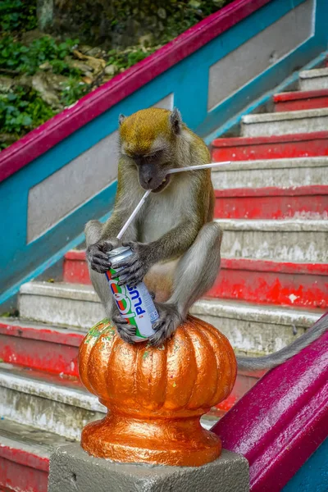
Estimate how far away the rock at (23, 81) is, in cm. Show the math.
Endpoints: (14, 78), (31, 81)
Actual size ≈ 17.7 cm
Size in the image = √((31 - 14)² + (81 - 78)²) = 17 px
Focal length ≈ 660 px
Distance from the camera = focal length · actual size / size in the image = 660 · 17.7 / 17 = 687.2 cm
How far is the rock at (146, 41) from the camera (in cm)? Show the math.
Endpoints: (146, 33), (146, 47)
Actual size ≈ 15.6 cm
Size in the image = 47 - 33 = 14 px
Distance from the camera = focal length · actual size / size in the image = 660 · 15.6 / 14 = 735.4 cm
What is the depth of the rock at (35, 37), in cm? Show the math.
Endpoints: (21, 41), (45, 33)
Actual size ≈ 29.0 cm
Size in the image = √((45 - 21)² + (41 - 33)²) = 25 px
Distance from the camera = focal length · actual size / size in the image = 660 · 29.0 / 25 = 765.6 cm
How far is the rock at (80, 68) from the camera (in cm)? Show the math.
Endpoints: (69, 65), (91, 69)
Actual size ≈ 23.5 cm
Size in the image = √((91 - 69)² + (69 - 65)²) = 22 px
Distance from the camera = focal length · actual size / size in the image = 660 · 23.5 / 22 = 705.0 cm
